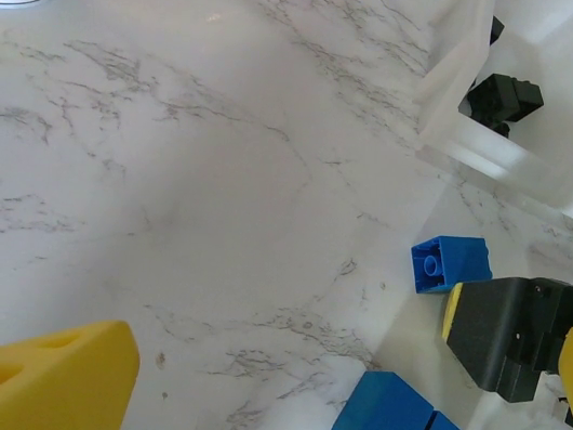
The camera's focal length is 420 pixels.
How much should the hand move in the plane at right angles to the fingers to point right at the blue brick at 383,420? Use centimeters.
right by 1.7 cm, down by 12.2 cm
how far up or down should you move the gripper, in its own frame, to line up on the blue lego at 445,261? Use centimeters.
down by 8.1 cm
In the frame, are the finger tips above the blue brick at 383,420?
yes
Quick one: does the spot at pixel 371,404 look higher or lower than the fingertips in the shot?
lower
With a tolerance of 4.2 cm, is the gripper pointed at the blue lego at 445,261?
no
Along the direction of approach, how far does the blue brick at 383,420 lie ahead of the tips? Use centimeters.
6.5 cm
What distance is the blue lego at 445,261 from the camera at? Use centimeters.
26.0 cm
